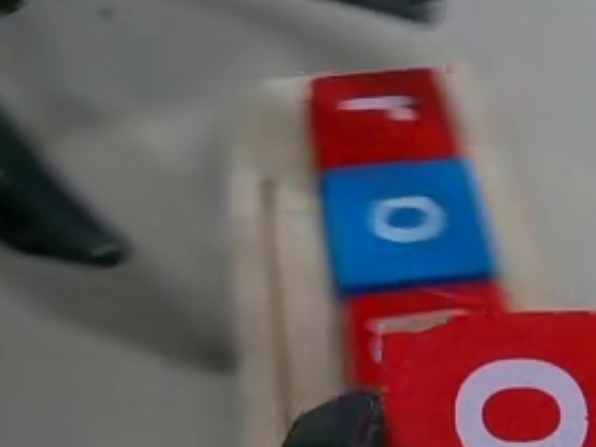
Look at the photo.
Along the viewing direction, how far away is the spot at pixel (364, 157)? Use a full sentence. Relative to the camera, the spot at pixel (364, 157) sits at a depth of 19.1 centimetres.
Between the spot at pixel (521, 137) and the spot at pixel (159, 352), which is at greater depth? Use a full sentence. In this photo, of the spot at pixel (521, 137) and the spot at pixel (159, 352), the more distant one is the spot at pixel (521, 137).
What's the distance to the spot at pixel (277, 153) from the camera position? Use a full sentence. The distance between the camera and the spot at pixel (277, 153) comes out to 19.9 centimetres.
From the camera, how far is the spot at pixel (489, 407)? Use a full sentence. The picture puts the spot at pixel (489, 407) at a depth of 9.1 centimetres.
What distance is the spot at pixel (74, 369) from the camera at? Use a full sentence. The camera sees the spot at pixel (74, 369) at a depth of 17.0 centimetres.
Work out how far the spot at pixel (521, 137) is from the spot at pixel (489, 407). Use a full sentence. From the spot at pixel (521, 137) to the spot at pixel (489, 407) it is 12.2 centimetres.
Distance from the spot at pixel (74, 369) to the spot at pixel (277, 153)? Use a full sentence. The vector from the spot at pixel (277, 153) to the spot at pixel (74, 369) has a length of 6.4 centimetres.
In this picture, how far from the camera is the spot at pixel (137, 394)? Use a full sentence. As far as I can tell, the spot at pixel (137, 394) is 16.6 centimetres from the camera.
